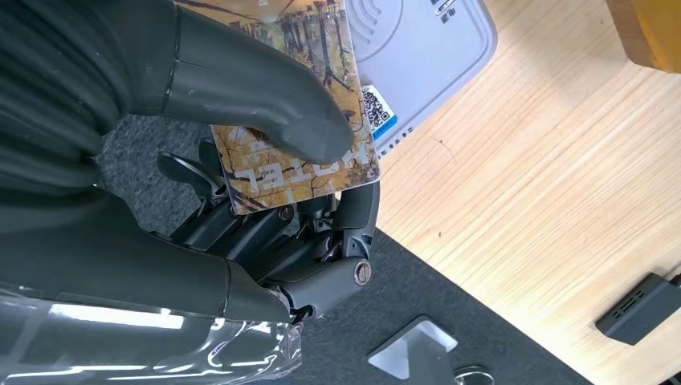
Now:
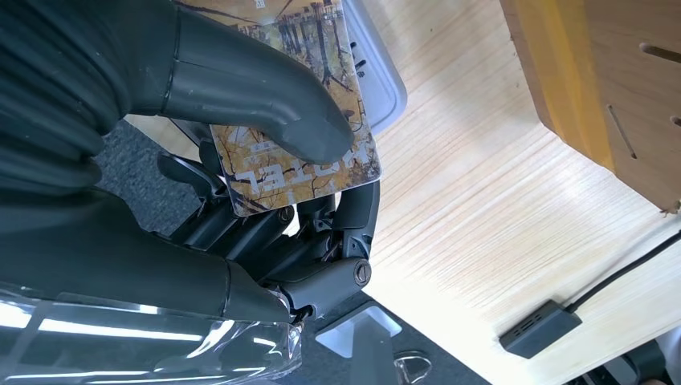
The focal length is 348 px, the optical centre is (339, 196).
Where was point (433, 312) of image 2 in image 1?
[521, 296]
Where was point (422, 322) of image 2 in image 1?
[510, 309]
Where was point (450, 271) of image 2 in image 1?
[538, 246]
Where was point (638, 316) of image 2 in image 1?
out of view
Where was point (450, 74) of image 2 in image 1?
[529, 17]
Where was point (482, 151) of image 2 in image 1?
[566, 101]
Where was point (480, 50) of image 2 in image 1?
out of view
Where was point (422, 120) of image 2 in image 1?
[502, 73]
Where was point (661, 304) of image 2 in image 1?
out of view
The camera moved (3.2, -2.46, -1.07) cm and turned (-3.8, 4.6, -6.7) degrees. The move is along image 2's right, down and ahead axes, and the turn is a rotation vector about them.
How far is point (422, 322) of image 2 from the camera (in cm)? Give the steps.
Match in image 1: (510, 309)
Lens distortion: small
Corrected for the turn = (510, 309) rotated by (3.8, -4.6, 6.7) degrees = (462, 297)
Parallax in x = 462 - 422 = 40 px
Pixels from centre = 462 - 339 = 123 px
Depth = (focal length * move right - pixels from centre * move ahead) / parallax = (348 * 3.2 - 123 * (-1.07)) / 40 = (1113.6 - (-131.61)) / 40 = 1245.21 / 40 = 31.1 cm
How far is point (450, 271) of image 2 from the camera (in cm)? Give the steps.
Match in image 1: (538, 246)
Lens distortion: small
Corrected for the turn = (538, 246) rotated by (3.8, -4.6, 6.7) degrees = (496, 241)
Parallax in x = 496 - 450 = 46 px
Pixels from centre = 496 - 339 = 157 px
Depth = (focal length * move right - pixels from centre * move ahead) / parallax = (348 * 3.2 - 157 * (-1.07)) / 46 = (1113.6 - (-167.99)) / 46 = 1281.59 / 46 = 27.9 cm
